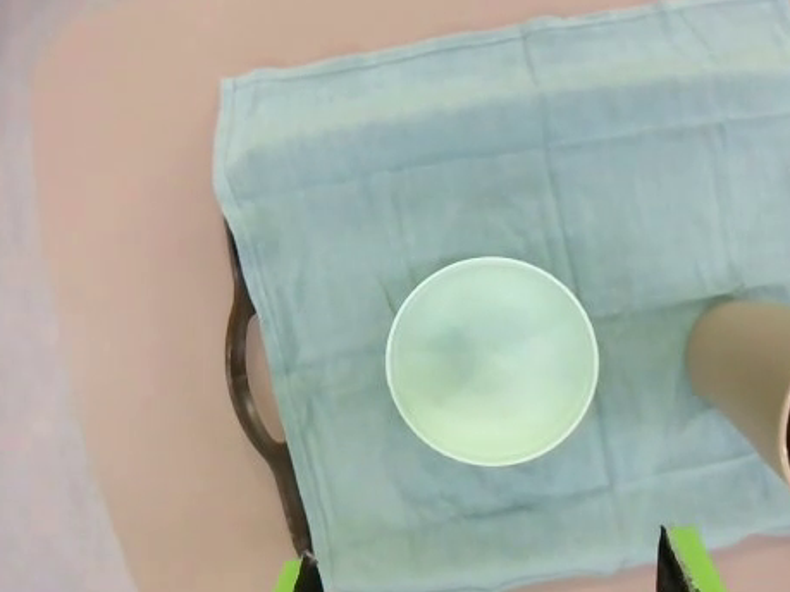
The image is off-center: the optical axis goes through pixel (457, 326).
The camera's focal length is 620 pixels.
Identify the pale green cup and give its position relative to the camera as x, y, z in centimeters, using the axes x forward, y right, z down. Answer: (35.5, 1.7, 1.3)
